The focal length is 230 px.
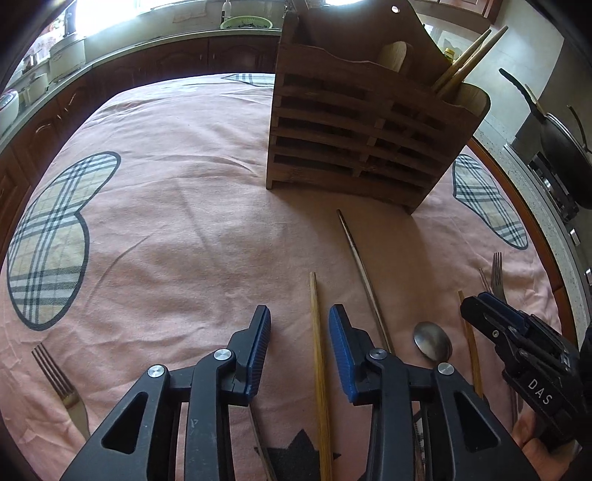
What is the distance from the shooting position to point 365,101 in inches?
4.72

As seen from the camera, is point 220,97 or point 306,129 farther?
point 220,97

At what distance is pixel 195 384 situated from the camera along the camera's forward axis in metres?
0.062

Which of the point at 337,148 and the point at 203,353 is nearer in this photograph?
the point at 203,353

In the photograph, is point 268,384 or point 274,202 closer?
point 268,384

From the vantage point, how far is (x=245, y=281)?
142 mm

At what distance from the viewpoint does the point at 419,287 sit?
0.163m

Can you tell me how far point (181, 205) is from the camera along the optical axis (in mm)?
163

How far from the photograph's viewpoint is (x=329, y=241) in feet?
0.553

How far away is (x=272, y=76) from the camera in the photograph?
356 mm

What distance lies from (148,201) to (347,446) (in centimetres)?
22.8

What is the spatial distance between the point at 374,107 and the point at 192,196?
152 mm

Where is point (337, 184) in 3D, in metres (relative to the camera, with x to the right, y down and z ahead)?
(0.034, -0.058, 0.187)

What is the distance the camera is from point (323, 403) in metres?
0.110

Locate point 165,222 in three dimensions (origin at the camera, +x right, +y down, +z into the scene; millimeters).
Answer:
(-100, -24, 153)

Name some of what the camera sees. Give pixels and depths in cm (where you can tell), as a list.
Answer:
- spoon (432, 340): 14.0 cm
- wooden utensil rack (366, 130): 13.9 cm
- wooden chopstick (317, 355): 12.5 cm
- fork (61, 389)

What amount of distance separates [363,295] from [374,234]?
2.19 inches

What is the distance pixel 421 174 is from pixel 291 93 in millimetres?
125
